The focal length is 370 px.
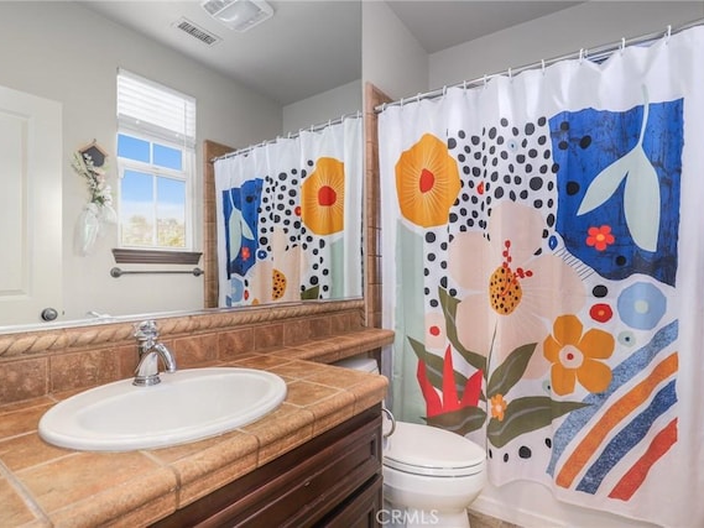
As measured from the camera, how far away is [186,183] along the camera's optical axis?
114 cm

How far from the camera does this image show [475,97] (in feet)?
5.50

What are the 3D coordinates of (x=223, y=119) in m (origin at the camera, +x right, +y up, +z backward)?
(-0.44, 0.50, -1.28)

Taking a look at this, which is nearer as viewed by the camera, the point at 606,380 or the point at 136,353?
the point at 136,353

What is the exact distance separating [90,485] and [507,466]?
5.18 ft

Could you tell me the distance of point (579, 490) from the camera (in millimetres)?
1459

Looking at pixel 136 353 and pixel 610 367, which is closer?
pixel 136 353

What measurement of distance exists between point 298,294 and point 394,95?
4.07 feet

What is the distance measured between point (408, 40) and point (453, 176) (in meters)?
1.13

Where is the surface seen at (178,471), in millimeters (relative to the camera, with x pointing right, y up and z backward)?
(-259, -310, -552)

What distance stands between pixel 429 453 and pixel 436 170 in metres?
1.19

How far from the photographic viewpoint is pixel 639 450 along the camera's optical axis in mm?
1368

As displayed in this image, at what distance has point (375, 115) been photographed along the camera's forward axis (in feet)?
6.24

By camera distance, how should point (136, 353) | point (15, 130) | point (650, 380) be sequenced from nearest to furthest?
point (15, 130) → point (136, 353) → point (650, 380)

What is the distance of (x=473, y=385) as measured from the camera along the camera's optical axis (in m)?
1.68

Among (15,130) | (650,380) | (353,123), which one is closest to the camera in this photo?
(15,130)

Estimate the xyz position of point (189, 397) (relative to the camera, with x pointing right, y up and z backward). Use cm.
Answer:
(-42, -35, -97)

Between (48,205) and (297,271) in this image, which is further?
(297,271)

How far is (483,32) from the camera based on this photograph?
7.65ft

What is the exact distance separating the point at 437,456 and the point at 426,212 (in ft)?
3.37

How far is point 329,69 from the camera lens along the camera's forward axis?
67.2 inches

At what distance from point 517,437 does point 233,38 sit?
6.14 ft

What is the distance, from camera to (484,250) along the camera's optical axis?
65.1 inches
